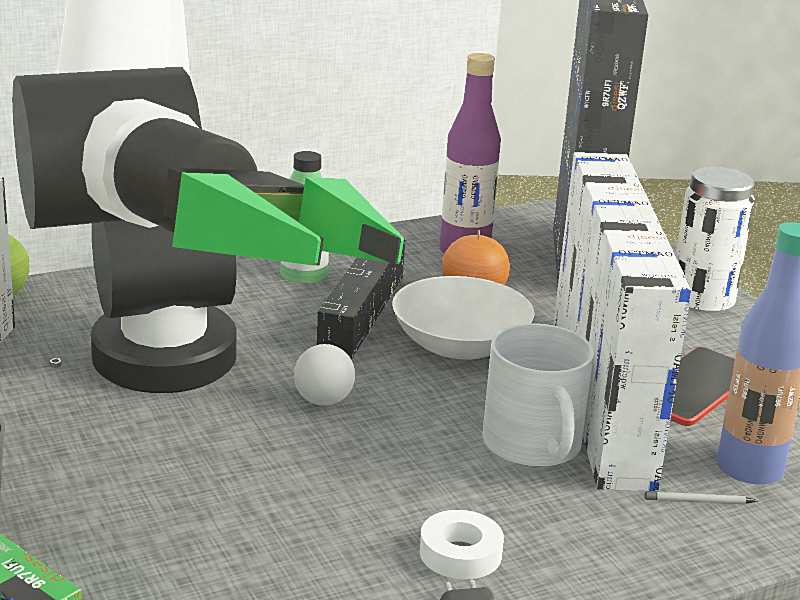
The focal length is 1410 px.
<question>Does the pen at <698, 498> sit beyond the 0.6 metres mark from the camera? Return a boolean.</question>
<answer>true</answer>
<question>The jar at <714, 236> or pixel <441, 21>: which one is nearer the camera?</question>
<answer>the jar at <714, 236></answer>
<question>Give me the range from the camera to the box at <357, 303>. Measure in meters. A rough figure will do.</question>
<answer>approx. 1.4 metres</answer>
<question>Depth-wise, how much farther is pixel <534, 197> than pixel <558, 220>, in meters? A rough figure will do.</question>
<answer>approx. 2.1 metres</answer>
